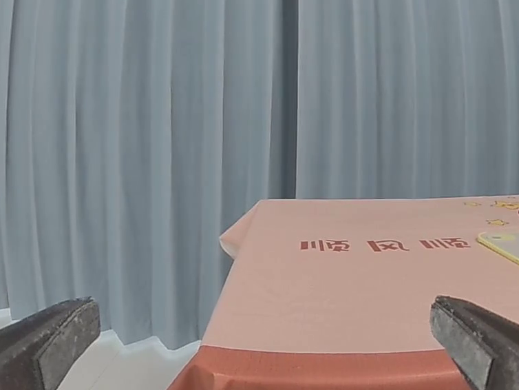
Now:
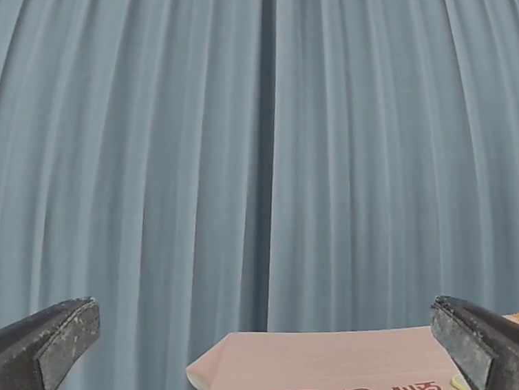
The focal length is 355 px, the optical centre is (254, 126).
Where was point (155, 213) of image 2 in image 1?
[182, 99]
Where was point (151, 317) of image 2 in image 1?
[184, 200]
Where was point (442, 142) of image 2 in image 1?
[470, 24]
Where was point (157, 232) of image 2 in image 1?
[185, 117]
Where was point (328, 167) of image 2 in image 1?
[353, 47]
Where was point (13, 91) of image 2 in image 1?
out of view
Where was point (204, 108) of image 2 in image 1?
out of view
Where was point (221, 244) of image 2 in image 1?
[248, 126]
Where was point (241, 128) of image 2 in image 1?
[264, 9]
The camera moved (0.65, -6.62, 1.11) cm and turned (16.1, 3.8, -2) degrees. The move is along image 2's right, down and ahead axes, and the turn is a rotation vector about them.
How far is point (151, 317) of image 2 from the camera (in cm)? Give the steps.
Match in image 1: (184, 200)
Lens distortion: too large to triangulate
Depth by eye ≈ 113.2 cm
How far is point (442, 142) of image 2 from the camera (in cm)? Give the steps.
Match in image 1: (470, 24)
Lens distortion: too large to triangulate
Depth by eye ≈ 128.7 cm
